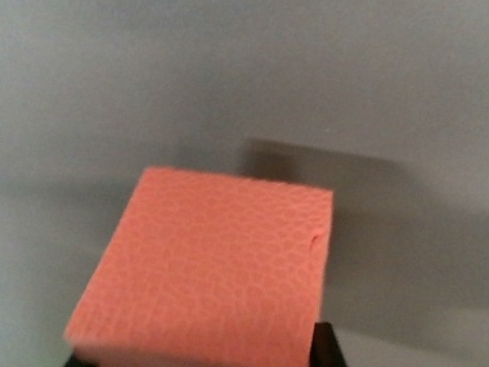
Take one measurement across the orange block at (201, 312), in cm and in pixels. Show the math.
Physical span ~ 6.1 cm
Opposite edges: (83, 297), (311, 327)
Span in the image = sqrt((311 - 83)**2 + (327 - 297)**2) = 230 px
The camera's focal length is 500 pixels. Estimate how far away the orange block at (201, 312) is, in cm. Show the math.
Depth = focal length * physical span / span in the image = 500 * 6.1 / 230 = 13.3 cm
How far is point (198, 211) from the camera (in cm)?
14.9
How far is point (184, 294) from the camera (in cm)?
13.2
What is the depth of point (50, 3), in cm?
19.8
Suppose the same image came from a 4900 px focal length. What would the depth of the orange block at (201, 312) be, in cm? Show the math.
Depth = focal length * physical span / span in the image = 4900 * 6.1 / 230 = 130.0 cm
